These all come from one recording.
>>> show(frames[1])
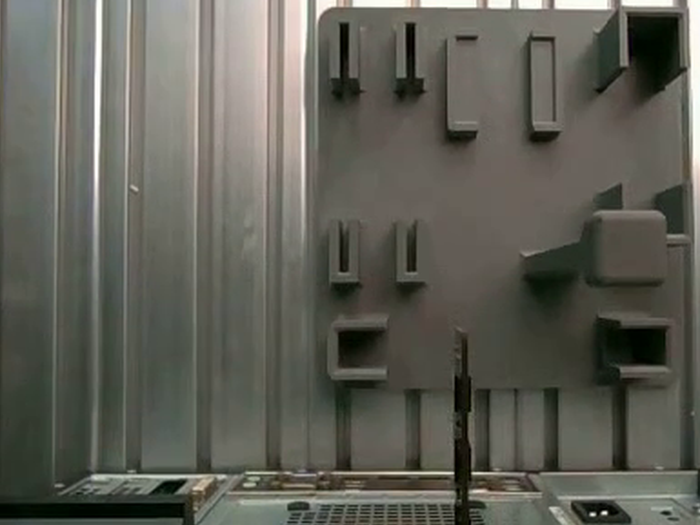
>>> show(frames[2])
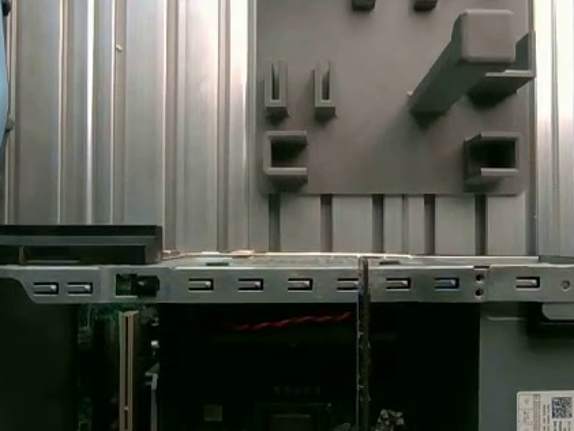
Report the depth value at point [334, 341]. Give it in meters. 0.394 m.
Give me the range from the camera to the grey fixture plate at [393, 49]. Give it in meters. 0.408 m.
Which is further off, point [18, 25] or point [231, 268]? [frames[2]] Point [18, 25].
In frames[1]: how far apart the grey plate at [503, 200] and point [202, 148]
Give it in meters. 0.173 m.
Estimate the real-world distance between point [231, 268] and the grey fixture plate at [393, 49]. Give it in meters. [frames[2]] 0.245 m.
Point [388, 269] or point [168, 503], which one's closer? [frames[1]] Point [168, 503].
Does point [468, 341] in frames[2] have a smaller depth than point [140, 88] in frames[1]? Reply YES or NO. YES.
